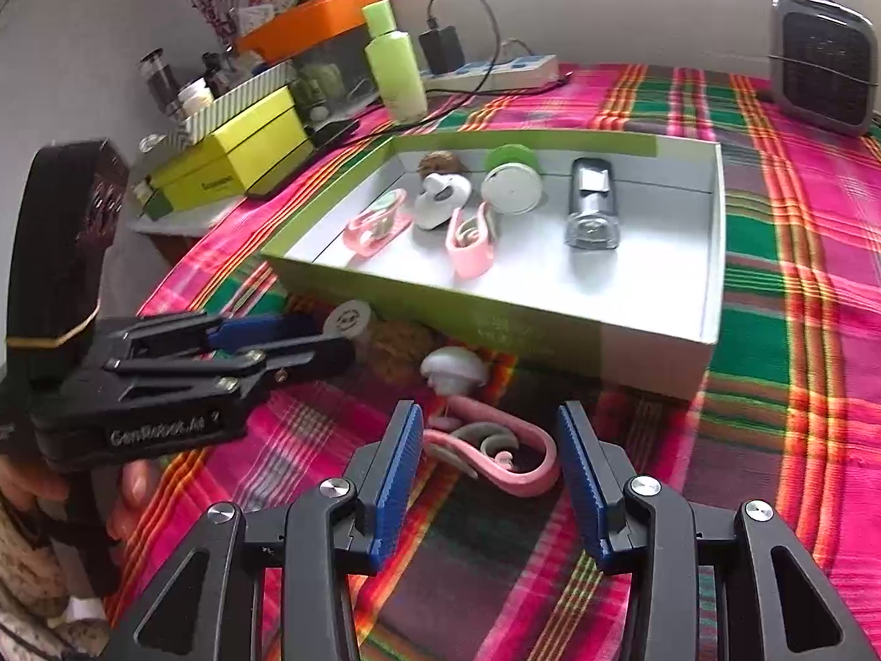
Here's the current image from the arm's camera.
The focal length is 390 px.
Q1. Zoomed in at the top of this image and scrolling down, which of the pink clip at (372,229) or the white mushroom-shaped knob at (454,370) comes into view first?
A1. the pink clip

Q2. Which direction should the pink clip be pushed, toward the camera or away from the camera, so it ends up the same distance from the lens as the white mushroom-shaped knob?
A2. toward the camera

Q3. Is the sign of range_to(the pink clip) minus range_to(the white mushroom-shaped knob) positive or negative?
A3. positive

